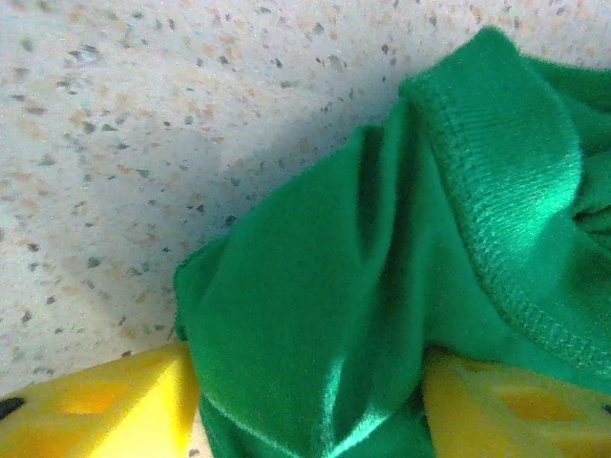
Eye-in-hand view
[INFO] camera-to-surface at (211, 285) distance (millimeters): 78
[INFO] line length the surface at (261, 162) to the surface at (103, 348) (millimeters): 63
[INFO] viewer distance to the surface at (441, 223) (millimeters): 74
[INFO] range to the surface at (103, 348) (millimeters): 94
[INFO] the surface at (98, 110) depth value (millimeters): 86
